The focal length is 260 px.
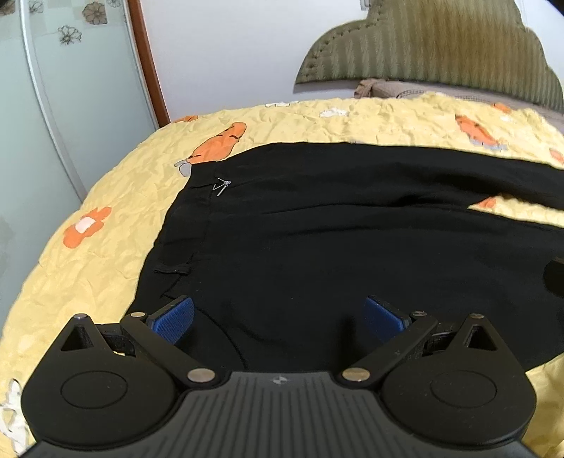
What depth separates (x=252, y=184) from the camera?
334 mm

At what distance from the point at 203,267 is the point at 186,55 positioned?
53.15 inches

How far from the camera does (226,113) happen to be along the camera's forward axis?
69.0cm

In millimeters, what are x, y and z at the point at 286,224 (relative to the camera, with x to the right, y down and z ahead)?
(7, -12, 266)

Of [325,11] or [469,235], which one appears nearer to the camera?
[469,235]

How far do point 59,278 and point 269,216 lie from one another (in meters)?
0.295

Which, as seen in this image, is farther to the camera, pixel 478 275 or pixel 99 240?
pixel 99 240

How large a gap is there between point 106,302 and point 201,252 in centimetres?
12.1

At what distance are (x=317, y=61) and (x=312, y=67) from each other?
0.045 metres

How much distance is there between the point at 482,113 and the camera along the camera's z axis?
0.535 meters

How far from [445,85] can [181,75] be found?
144.5 centimetres

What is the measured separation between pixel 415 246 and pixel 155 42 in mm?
1516

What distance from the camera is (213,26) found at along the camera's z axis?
0.983 m

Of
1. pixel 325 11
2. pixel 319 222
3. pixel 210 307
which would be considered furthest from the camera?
pixel 325 11

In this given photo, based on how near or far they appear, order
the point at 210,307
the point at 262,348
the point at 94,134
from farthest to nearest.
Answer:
the point at 94,134
the point at 210,307
the point at 262,348

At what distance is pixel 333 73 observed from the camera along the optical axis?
111.1 centimetres

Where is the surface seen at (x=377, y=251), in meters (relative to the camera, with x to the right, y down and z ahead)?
(0.089, 0.014, 0.228)

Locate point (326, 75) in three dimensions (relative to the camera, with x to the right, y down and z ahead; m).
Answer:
(0.233, -0.796, 1.120)

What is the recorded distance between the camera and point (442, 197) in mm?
265

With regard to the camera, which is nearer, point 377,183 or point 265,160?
point 377,183

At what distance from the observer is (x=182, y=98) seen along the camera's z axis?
1245 mm

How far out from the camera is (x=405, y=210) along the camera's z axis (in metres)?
0.257

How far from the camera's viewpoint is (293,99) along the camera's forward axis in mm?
1248
